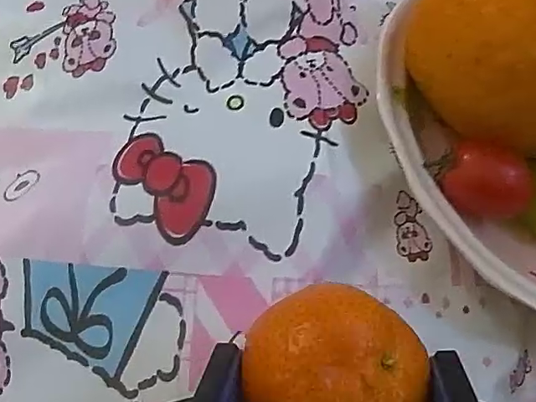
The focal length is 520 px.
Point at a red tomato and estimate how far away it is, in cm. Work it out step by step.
Pixel: (487, 183)
Endpoints: (479, 216), (497, 146)
Span in the image = √((497 - 479)² + (216 - 146)²) = 72 px
True span ≈ 2.8 cm
Distance = focal length × true span / span in the image = 520 × 2.8 / 72 = 20.2 cm
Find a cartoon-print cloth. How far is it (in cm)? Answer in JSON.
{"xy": [132, 138], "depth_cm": 18.8}
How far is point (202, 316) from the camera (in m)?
0.168
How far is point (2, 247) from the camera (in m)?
0.160
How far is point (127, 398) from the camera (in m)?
0.157
